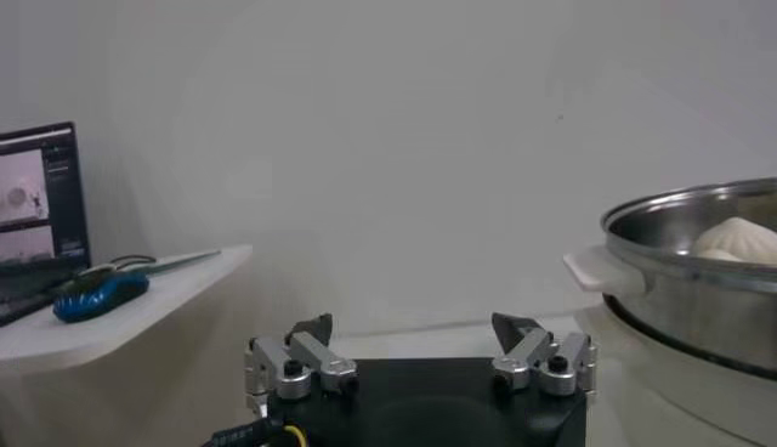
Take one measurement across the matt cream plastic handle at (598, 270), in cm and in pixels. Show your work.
True size ~ 5.4 cm
Edges: (570, 270), (637, 270)
Apparent size = 637 - 570 = 67 px
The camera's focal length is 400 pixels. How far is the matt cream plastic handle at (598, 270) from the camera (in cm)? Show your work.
Distance from the camera = focal length * true size / apparent size = 400 * 5.4 / 67 = 32.2 cm
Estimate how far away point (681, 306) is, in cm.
28.4
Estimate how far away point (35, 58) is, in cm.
74.8
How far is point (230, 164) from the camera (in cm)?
72.4
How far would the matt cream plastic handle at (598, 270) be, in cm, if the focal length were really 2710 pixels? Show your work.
Distance from the camera = focal length * true size / apparent size = 2710 * 5.4 / 67 = 218.4 cm
